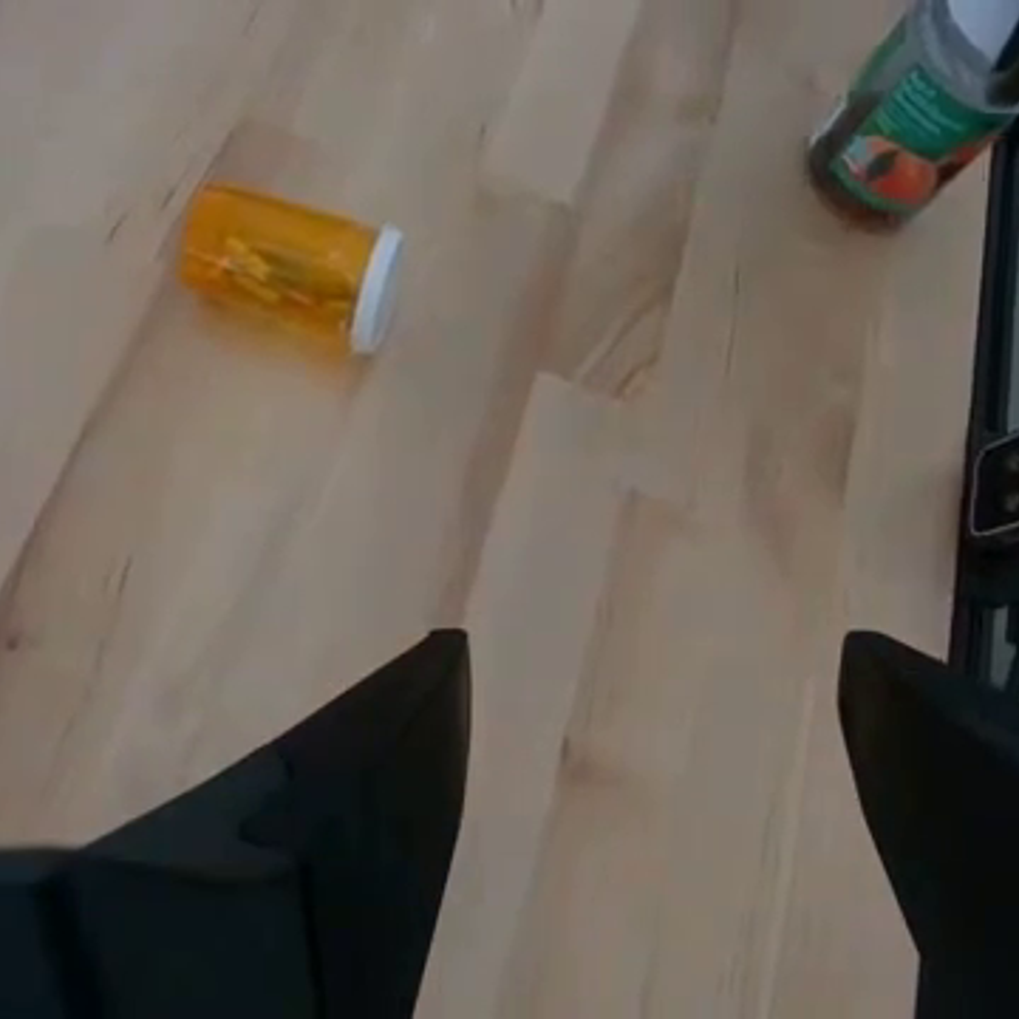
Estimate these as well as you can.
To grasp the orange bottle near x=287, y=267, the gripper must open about 0.042 metres.
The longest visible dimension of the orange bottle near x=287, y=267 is 0.073 metres.
